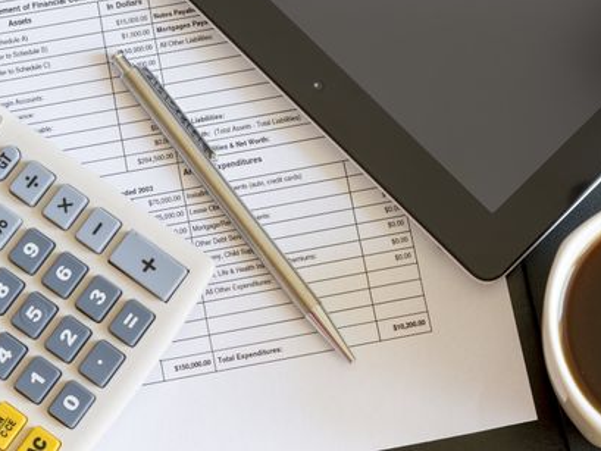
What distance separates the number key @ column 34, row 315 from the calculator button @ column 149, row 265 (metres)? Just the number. 0.042
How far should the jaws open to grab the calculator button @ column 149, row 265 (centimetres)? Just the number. 1.4
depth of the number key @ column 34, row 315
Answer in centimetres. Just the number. 59.2
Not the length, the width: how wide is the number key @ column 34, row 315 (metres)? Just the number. 0.014
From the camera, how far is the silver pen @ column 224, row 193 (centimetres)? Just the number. 62.1
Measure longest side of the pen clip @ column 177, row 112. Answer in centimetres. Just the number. 4.3
